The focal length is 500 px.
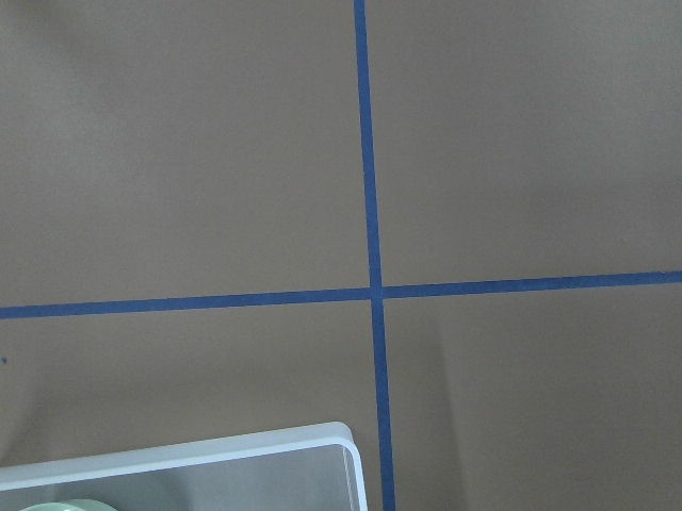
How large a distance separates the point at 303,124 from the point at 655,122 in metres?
0.301

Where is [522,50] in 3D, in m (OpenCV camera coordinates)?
(0.159, -0.183, 0.434)

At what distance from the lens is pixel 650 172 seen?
414 mm

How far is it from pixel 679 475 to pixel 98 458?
453 mm

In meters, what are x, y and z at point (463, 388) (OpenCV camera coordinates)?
(0.098, 0.104, 0.398)

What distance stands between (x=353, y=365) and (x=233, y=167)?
0.198 metres

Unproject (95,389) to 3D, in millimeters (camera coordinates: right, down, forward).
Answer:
(-205, 109, 412)

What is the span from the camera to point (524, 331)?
0.402 metres

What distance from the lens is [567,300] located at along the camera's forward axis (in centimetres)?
40.4

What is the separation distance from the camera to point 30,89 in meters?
0.450

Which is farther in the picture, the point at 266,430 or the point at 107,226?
the point at 107,226

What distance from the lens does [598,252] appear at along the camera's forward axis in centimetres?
40.8

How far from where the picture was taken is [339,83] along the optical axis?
0.438m

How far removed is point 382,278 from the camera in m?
0.414

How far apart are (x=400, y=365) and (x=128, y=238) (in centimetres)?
25.5

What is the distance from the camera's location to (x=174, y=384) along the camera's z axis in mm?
409

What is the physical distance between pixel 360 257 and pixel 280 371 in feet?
0.377

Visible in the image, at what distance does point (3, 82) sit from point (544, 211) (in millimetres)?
496

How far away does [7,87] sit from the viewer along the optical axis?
45.1 cm

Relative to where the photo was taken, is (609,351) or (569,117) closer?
(609,351)
